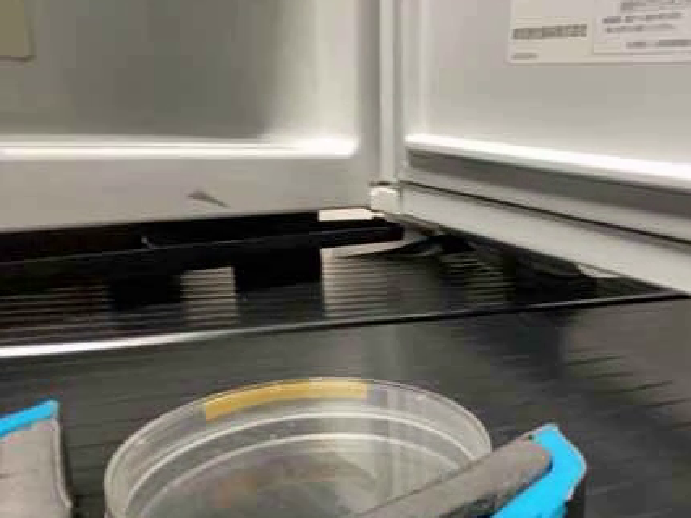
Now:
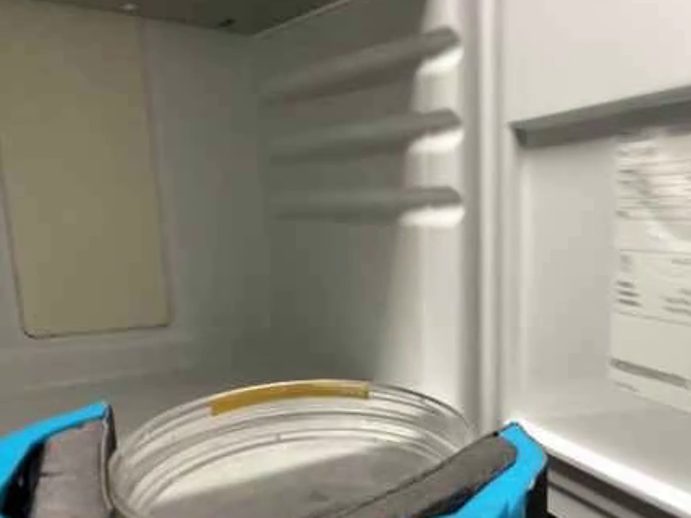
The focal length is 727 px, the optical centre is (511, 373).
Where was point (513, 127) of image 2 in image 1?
out of view
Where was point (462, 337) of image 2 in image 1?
[362, 42]
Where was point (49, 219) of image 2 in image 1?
out of view
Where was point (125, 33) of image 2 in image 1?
out of view
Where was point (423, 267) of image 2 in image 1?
out of view
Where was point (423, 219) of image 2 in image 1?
out of view
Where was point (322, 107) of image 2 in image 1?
out of view
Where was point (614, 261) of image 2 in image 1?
out of view
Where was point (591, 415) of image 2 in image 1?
[492, 102]
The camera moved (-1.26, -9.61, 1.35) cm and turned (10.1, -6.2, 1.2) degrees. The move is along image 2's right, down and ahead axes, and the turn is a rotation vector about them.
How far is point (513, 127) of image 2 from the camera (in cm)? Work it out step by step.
Match in image 1: out of view, so can't triangulate
Depth by eye ≈ 40.2 cm
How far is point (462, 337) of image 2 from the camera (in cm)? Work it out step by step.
Match in image 1: (362, 42)
Lens distortion: small
Corrected for the turn = (362, 42) rotated by (-10.1, 6.2, -1.2) degrees = (444, 193)
Parallax in y = 193 - 337 = -144 px
Pixels from centre = 193 - 373 = -180 px
Depth = (focal length · move down - pixels from centre · move ahead) / parallax = (727 · (-9.61) - (-180) · 1.35) / (-144) = (-6986.47 - (-243)) / (-144) = -6743.47 / (-144) = 46.8 cm
